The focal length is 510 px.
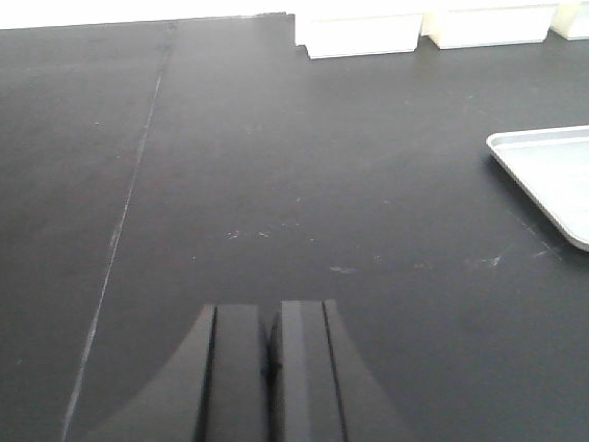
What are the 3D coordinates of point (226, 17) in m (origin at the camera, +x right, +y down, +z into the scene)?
(-0.101, -0.303, 0.755)

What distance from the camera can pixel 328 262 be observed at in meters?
0.332

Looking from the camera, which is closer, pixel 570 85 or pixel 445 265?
pixel 445 265

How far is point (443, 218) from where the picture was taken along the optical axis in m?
0.365

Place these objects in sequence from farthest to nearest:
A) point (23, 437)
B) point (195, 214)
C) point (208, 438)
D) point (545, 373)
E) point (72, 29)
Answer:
point (72, 29), point (195, 214), point (545, 373), point (23, 437), point (208, 438)

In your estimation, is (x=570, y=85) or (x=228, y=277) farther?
(x=570, y=85)

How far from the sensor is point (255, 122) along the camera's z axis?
1.603 ft

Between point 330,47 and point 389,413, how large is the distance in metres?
0.574

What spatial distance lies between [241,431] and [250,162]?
14.23 inches

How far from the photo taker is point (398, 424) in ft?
0.254

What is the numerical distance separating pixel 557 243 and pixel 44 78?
0.552 m

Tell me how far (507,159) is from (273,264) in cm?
21.2

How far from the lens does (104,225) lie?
0.366 m

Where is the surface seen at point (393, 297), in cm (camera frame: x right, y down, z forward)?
(5.8, 4.5, 30.7)

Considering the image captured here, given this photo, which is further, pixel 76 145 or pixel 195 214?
pixel 76 145

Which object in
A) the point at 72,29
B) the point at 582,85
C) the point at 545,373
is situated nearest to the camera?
the point at 545,373

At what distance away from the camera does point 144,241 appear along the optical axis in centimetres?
35.0

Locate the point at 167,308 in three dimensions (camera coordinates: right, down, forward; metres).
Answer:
(-0.075, 0.052, 0.303)

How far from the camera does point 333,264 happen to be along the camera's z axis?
0.330m

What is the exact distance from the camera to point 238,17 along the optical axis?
754mm

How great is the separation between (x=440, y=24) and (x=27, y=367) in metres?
0.549

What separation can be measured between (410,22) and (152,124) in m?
0.315

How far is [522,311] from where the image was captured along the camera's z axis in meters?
0.298
